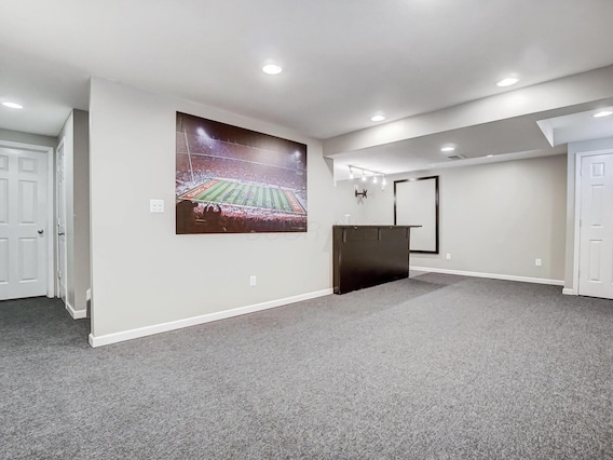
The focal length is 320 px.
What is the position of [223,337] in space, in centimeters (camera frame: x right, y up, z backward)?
(-74, -97, -292)

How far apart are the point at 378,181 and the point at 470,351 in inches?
230

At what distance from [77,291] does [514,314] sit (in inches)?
193

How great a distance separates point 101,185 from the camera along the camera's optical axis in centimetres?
276

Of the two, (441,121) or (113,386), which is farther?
(441,121)

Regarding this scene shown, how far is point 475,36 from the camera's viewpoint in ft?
6.92

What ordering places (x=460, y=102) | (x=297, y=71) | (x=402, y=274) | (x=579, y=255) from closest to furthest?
1. (x=297, y=71)
2. (x=460, y=102)
3. (x=579, y=255)
4. (x=402, y=274)

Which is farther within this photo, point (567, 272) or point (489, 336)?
point (567, 272)

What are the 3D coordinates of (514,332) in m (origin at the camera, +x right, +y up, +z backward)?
(1.96, -0.96, -2.99)

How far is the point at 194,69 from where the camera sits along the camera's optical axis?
262 cm

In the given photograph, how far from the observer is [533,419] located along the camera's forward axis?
1.64 m

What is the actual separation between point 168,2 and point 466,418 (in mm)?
2797

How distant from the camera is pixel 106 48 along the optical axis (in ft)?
7.57

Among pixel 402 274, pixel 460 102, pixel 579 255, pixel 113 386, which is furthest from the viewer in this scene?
pixel 402 274

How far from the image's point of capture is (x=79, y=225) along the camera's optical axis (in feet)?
12.0

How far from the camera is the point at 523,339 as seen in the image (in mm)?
2788

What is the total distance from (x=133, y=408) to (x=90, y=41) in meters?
2.37

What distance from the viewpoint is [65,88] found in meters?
2.96

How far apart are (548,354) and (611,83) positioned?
2.19 m

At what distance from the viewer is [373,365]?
2.30 m

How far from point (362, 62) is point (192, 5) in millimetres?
1253

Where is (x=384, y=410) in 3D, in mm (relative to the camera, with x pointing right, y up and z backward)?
(425, -980, -1728)

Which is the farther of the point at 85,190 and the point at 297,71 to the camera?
the point at 85,190
